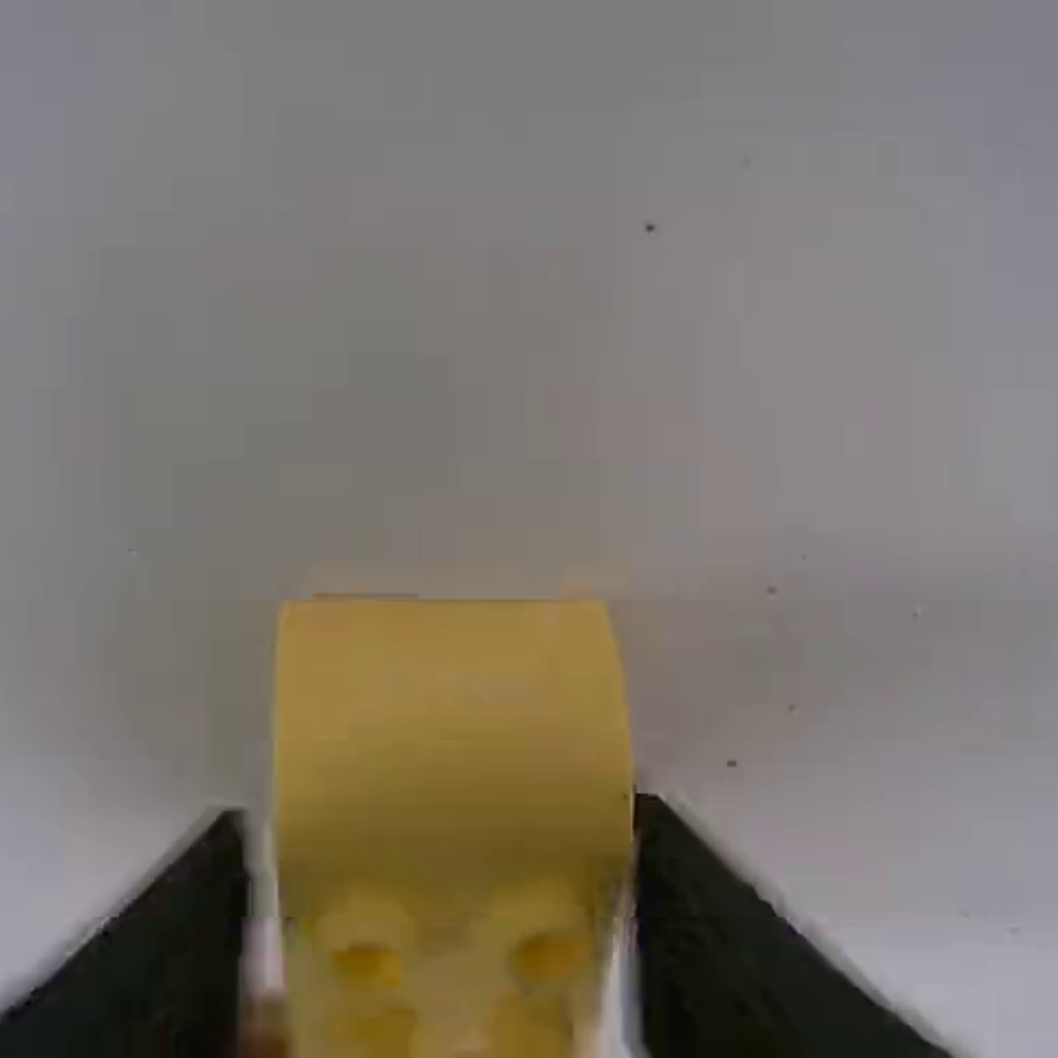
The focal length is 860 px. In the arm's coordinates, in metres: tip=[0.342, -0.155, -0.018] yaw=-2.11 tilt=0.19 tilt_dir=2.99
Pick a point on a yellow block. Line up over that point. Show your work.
Yellow block: pixel (455, 728)
Where the gripper would land: (441, 849)
Gap right in the image ≈ 0.001 m
Gap up in the image ≈ 0.025 m
Image right, in the arm's axes = (cos(yaw), sin(yaw)) = (cos(-2.11), sin(-2.11)) = (-0.513, -0.858)
Image up, in the arm's axes = (-sin(yaw), cos(yaw)) = (0.858, -0.513)
Move = gap right × image right + gap up × image up = 0.001 × (-0.513, -0.858) + 0.025 × (0.858, -0.513) = (0.021, -0.014) m
New position = tip + move = (0.342, -0.155) + (0.021, -0.014) = (0.363, -0.169) m
Distance to move = √(0.021² + (-0.014)²) = 0.025 m
Lined up before moving (within 0.02 m)? 0.025 ≥ 0.02, so no
